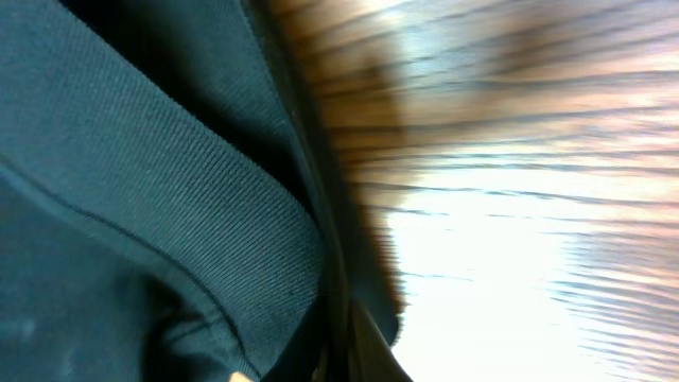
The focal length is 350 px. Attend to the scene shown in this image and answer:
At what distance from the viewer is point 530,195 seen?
11.0 centimetres

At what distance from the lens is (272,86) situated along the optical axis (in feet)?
0.40

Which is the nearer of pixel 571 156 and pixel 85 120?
pixel 571 156

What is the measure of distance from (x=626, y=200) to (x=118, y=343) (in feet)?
0.76

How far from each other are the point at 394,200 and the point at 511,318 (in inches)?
2.58

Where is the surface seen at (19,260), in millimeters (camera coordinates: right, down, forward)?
(-174, 39, 187)

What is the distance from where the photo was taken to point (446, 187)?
11.9 centimetres

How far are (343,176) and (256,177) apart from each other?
0.107 ft

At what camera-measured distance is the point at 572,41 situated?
0.294 feet

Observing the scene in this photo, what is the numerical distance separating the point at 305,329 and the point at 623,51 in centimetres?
10.4

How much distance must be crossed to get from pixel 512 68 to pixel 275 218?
93 millimetres

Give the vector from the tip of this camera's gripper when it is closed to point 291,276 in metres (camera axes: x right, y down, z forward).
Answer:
(-0.018, -0.001, 0.041)

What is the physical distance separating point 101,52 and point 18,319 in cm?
17.7

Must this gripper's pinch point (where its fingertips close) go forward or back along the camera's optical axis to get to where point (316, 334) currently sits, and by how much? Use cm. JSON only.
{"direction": "back", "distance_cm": 2.5}

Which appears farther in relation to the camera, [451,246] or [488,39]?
[451,246]

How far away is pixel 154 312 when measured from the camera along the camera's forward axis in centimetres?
17.8

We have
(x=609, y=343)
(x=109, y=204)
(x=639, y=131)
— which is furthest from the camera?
(x=109, y=204)

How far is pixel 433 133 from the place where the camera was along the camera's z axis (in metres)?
0.11

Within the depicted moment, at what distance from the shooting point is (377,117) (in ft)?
0.39

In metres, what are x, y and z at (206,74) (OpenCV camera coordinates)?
(-0.049, -0.044, 0.130)

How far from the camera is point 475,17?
0.312 ft

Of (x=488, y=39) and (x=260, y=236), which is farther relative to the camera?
(x=260, y=236)

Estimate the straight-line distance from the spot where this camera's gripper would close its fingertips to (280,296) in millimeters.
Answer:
52

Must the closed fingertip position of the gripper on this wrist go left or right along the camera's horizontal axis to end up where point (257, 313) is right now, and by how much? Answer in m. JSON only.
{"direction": "left", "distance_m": 0.034}

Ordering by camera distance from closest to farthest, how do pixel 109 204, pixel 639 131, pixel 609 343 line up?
pixel 639 131 < pixel 609 343 < pixel 109 204

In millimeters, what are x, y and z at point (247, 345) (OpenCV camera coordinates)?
(-42, 74, 163)

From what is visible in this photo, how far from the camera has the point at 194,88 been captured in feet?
0.44
